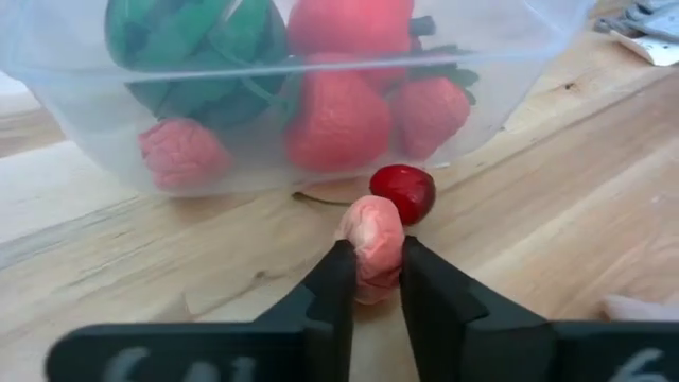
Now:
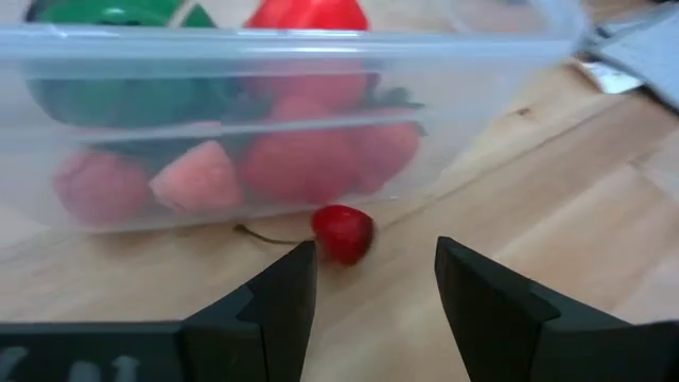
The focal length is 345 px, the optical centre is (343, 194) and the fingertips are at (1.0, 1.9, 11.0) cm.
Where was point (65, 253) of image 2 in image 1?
[147, 214]
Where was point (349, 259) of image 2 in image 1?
[410, 216]
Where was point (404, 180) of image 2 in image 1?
[453, 148]
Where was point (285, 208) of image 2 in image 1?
[339, 175]
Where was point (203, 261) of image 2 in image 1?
[267, 223]
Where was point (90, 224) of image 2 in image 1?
[171, 189]
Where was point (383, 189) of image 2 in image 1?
[434, 155]
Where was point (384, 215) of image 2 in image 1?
[439, 180]
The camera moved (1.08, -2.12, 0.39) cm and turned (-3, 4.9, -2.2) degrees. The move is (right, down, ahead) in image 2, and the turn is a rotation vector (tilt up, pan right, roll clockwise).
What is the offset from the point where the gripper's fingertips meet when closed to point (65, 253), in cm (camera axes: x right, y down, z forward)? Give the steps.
In image 1: (147, 214)
Lens distortion: small
With the camera's turn undone = (147, 214) rotated by (3, -4.9, 2.2) degrees = (106, 188)
Parallax in y = 188 - 253 = -65 px
Pixels from centre = 188 - 194 = -6 px
Depth = (focal length * move down - pixels from centre * move ahead) / parallax = (345 * (-2.12) - (-6) * 0.39) / (-65) = (-731.4 - (-2.34)) / (-65) = -729.06 / (-65) = 11.2 cm
Right of the camera: about -9.2 cm
Down from the camera: about 1.9 cm
From the fingertips = (right, down, depth) - fingertips = (-9.2, 1.9, 11.2) - (1.0, 1.9, 11.0) = (-10.2, 0.0, 0.2) cm
Between the fingers? no
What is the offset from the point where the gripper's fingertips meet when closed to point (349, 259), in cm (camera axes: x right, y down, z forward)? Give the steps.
In image 1: (410, 216)
Lens distortion: small
With the camera's turn undone = (410, 216) rotated by (3, -4.9, 2.2) degrees = (379, 200)
Parallax in y = 200 - 259 = -59 px
Pixels from centre = 200 - 194 = 6 px
Depth = (focal length * move down - pixels from centre * move ahead) / parallax = (345 * (-2.12) - 6 * 0.39) / (-59) = (-731.4 - 2.34) / (-59) = -733.74 / (-59) = 12.4 cm
Right of the camera = (x - centre x) * depth / focal length = (349 - 343) * 12.4 / 345 = 0.2 cm
Down from the camera = (y - centre y) * depth / focal length = (259 - 194) * 12.4 / 345 = 2.3 cm
From the fingertips = (right, down, depth) - fingertips = (0.2, 2.3, 12.4) - (1.0, 1.9, 11.0) = (-0.8, 0.4, 1.4) cm
Between the fingers? maybe
